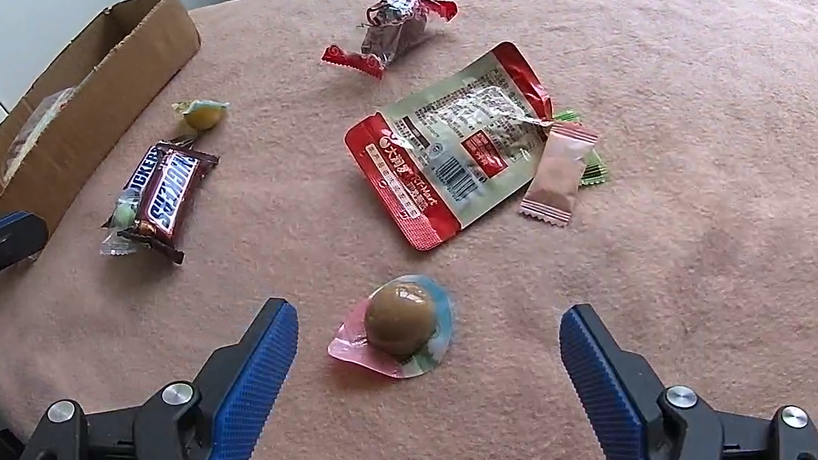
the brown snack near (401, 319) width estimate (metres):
0.026
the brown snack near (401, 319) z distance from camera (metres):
0.151
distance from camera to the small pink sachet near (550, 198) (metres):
0.180
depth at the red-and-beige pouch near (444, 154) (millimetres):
195
